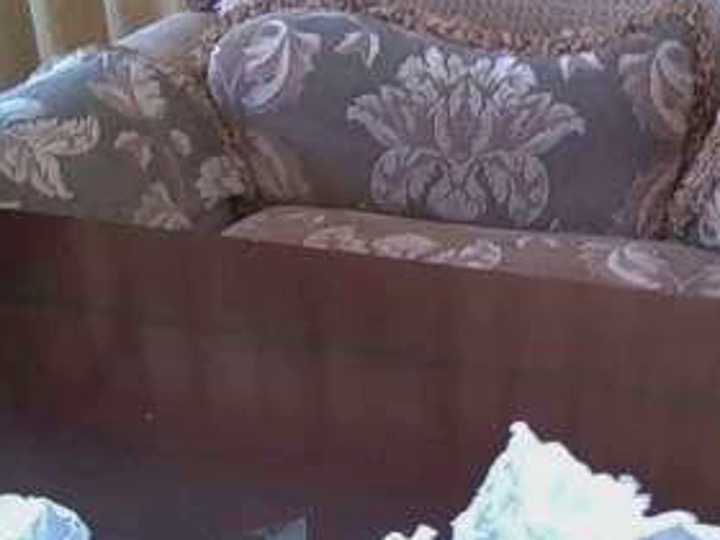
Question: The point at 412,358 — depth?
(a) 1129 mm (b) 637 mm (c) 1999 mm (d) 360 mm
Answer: d

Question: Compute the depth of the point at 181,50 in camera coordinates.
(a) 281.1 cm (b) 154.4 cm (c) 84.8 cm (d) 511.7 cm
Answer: b

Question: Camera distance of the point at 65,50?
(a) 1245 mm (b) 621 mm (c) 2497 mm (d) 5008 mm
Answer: c

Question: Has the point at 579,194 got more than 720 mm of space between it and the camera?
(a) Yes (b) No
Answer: a

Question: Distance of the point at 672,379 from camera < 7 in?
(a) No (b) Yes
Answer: a

